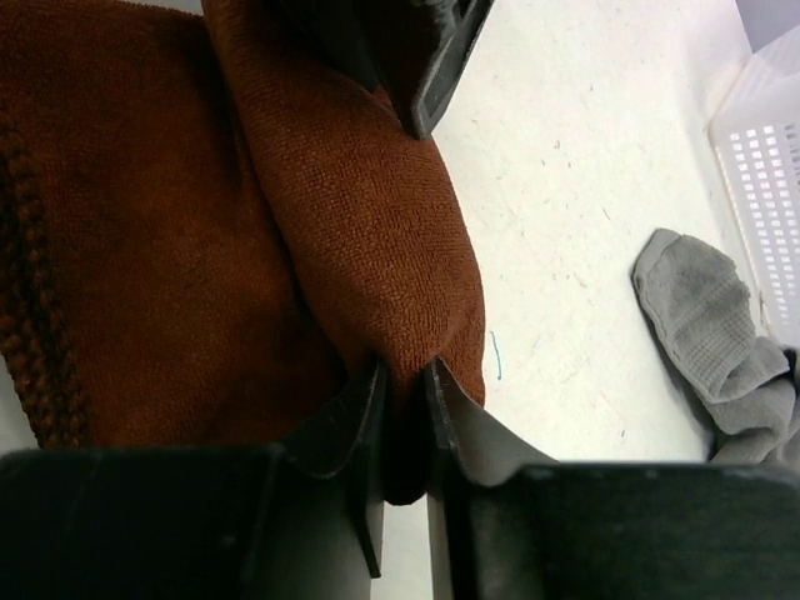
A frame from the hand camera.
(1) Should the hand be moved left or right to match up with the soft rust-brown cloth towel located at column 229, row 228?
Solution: Left
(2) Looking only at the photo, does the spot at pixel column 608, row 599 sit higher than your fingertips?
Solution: No
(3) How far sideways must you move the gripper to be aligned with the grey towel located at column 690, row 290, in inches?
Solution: 8.3in right
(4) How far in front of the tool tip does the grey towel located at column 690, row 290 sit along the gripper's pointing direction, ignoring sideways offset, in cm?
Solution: Approx. 16.2cm
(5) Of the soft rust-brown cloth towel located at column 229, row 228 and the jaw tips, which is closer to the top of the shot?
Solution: The soft rust-brown cloth towel located at column 229, row 228
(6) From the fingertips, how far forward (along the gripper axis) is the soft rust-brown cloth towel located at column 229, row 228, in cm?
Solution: Approx. 2.7cm
